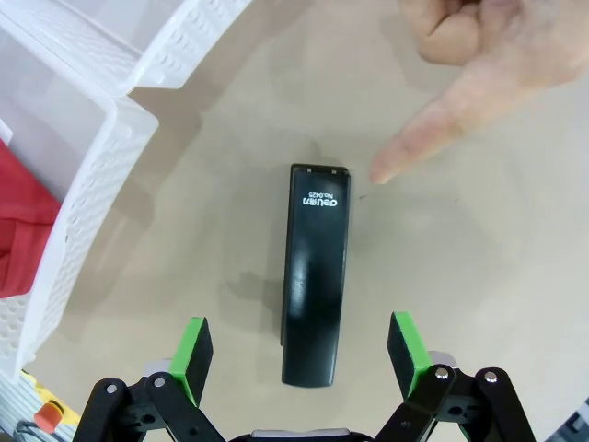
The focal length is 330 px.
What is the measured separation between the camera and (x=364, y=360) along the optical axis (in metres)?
0.222

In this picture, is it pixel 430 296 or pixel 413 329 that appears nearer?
pixel 413 329

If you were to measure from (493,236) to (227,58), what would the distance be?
203mm

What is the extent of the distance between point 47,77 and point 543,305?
16.27 inches

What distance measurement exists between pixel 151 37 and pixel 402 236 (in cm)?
19.9

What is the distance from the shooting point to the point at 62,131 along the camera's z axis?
184 millimetres

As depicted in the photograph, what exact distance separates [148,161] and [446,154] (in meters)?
0.182

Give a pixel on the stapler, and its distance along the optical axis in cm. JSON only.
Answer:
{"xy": [315, 286], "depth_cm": 15.7}

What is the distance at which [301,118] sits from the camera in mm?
184

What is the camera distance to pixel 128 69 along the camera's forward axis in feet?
0.458

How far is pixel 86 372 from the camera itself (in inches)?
9.29

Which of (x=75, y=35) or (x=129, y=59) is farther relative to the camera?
(x=129, y=59)

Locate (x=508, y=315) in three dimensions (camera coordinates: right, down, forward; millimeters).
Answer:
(162, 67, 212)

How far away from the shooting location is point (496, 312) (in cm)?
21.2

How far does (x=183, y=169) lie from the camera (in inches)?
7.55

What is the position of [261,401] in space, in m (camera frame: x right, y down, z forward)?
(-0.026, 0.135, 0.234)

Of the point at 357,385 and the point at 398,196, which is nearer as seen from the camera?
the point at 398,196

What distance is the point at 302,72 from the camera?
0.177 meters
